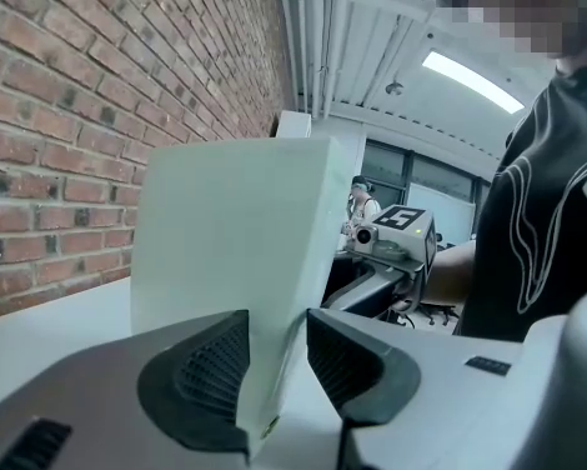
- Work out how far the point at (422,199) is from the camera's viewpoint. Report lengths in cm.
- About 282.0 cm.
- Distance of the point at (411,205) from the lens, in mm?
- About 2845 mm.
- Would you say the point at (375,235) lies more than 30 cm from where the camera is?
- Nope.
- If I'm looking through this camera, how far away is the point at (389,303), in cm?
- About 16.7 cm.
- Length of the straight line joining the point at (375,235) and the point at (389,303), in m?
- About 0.081 m.
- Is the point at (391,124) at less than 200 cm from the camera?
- Nope.
